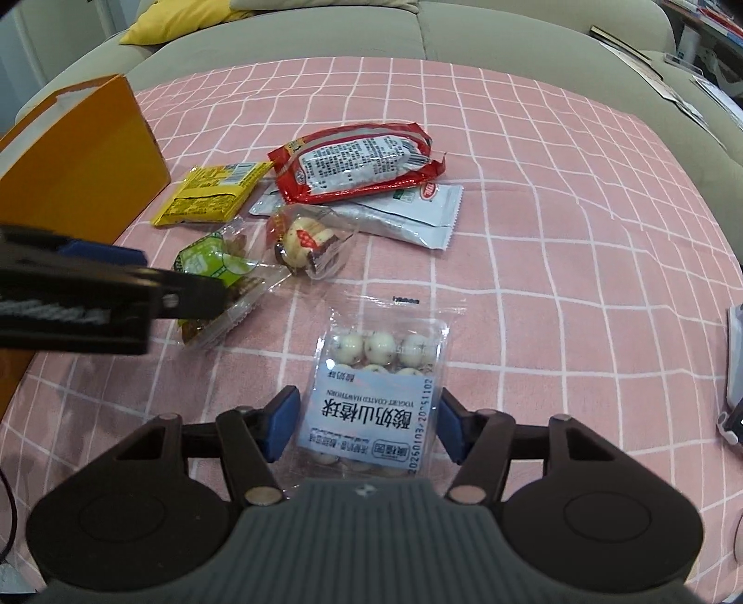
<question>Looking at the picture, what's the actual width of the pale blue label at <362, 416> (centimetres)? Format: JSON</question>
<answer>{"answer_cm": 4.6}</answer>
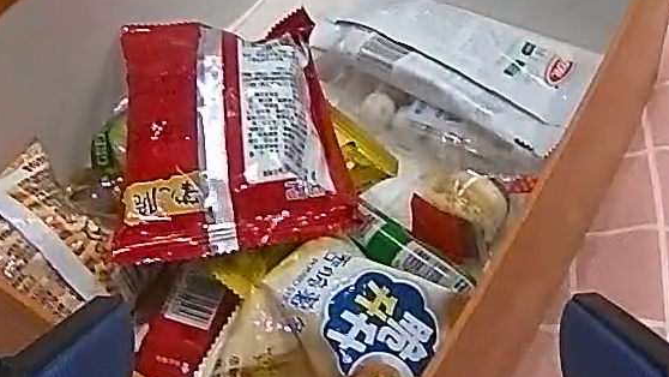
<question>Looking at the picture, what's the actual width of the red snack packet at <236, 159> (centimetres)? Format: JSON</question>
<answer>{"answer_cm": 7.8}</answer>
